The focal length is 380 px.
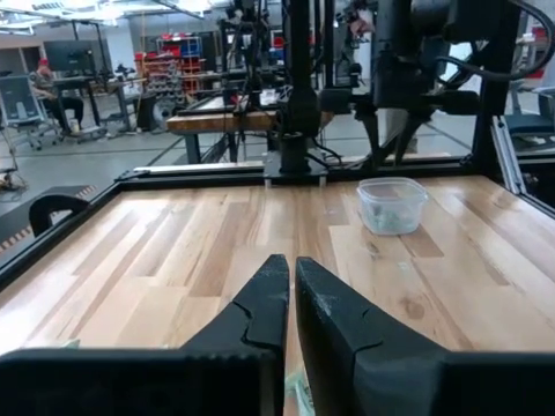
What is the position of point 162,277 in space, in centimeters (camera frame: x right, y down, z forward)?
(-14.1, 8.5, 45.0)

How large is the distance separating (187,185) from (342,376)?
0.731m

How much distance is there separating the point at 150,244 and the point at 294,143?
13.55 inches

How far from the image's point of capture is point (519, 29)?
656 mm

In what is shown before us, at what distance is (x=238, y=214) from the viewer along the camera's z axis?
2.049 feet

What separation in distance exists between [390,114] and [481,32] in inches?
5.22

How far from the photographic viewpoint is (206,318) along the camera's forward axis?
0.375 meters

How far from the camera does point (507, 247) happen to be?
0.473 meters

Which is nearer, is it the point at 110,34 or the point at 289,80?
the point at 289,80

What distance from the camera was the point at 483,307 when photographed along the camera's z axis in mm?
370

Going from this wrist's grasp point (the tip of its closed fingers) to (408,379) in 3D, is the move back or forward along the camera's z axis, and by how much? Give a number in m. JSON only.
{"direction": "back", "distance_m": 0.068}

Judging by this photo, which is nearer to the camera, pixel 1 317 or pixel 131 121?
pixel 1 317

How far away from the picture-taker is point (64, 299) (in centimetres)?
41.4

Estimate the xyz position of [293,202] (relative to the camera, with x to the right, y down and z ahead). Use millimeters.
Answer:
(26, -9, 655)

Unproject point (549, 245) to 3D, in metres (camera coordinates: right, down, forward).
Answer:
(0.335, 0.046, 0.473)

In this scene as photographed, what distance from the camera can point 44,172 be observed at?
11.425 feet

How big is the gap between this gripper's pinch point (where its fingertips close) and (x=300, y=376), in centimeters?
22.4

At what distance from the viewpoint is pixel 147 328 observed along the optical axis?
0.363 metres

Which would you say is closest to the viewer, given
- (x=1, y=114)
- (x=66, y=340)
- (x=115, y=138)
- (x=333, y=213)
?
(x=66, y=340)

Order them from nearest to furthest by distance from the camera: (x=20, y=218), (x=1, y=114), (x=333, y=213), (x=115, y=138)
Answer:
1. (x=333, y=213)
2. (x=20, y=218)
3. (x=1, y=114)
4. (x=115, y=138)

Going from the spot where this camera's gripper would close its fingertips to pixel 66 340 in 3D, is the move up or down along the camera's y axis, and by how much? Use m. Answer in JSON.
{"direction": "down", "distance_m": 0.109}

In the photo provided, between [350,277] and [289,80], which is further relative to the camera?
[289,80]

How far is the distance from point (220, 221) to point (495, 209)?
423 mm

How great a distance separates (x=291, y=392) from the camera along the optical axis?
28.6cm

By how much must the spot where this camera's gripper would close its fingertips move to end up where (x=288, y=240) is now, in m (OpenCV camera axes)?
(0.009, 0.026, 0.416)

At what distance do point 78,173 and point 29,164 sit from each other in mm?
912

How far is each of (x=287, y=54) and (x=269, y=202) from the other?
26.5 cm
